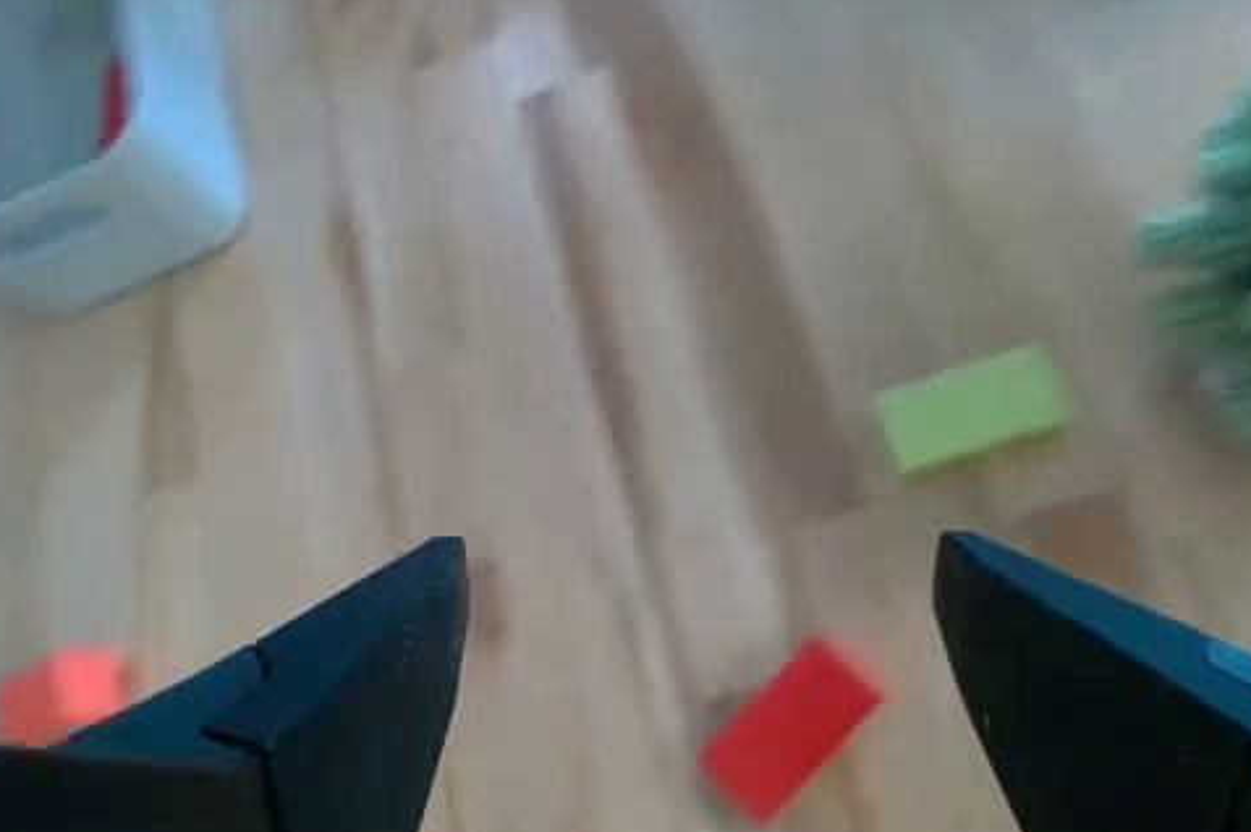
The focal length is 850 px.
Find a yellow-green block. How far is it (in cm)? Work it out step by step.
Position in the image: (993, 404)
Edge pixels: (889, 435), (1061, 381)
Apparent size = sqrt((1061 - 889)**2 + (435 - 381)**2) = 180 px
Physical size ~ 6.2 cm
Distance from the camera = focal length * physical size / apparent size = 850 * 6.2 / 180 = 29.3 cm
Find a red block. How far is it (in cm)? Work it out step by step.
Position in the image: (789, 726)
Edge pixels: (727, 795), (848, 664)
Apparent size = sqrt((848 - 727)**2 + (795 - 664)**2) = 178 px
Physical size ~ 5.9 cm
Distance from the camera = focal length * physical size / apparent size = 850 * 5.9 / 178 = 28.2 cm
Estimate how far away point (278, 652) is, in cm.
7.3
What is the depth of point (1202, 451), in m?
0.29
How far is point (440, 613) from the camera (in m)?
0.09
